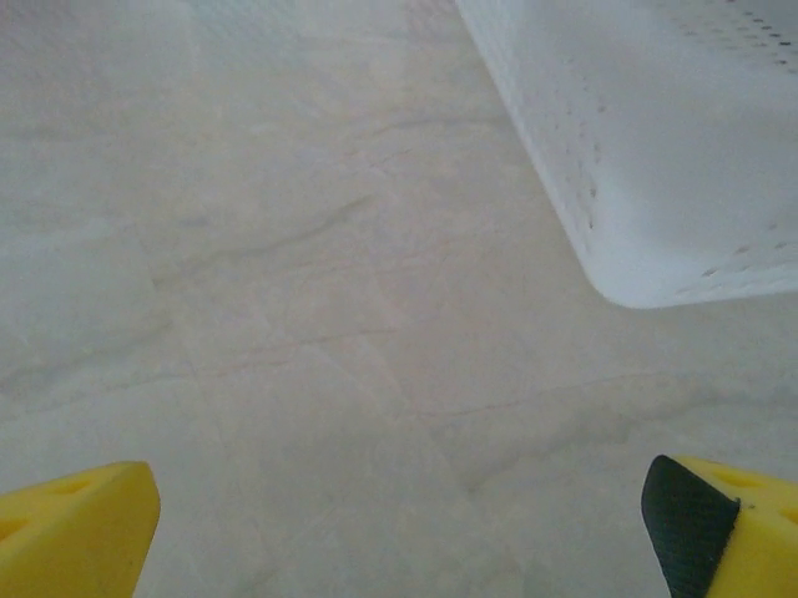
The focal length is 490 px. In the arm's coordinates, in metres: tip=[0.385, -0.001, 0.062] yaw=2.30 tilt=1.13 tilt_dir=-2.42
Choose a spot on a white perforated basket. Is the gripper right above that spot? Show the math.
White perforated basket: pixel (652, 109)
Going straight down, the gripper lands at: (401, 545)
Gap right in the image ≈ 0.128 m
Gap up in the image ≈ 0.193 m
Image right, in the arm's axes = (cos(yaw), sin(yaw)) = (cos(2.30), sin(2.30)) = (-0.666, 0.746)
Image up, in the arm's axes = (-sin(yaw), cos(yaw)) = (-0.746, -0.666)
Move = gap right · image right + gap up · image up = 0.128 · (-0.666, 0.746) + 0.193 · (-0.746, -0.666) = (-0.229, -0.033) m
Target = tip + move = (0.385, -0.001) + (-0.229, -0.033) = (0.156, -0.034) m
Length of the move = √((-0.229)² + (-0.033)²) = 0.231 m
Lined up (within 0.02 m)? 0.231 ≥ 0.02, so no
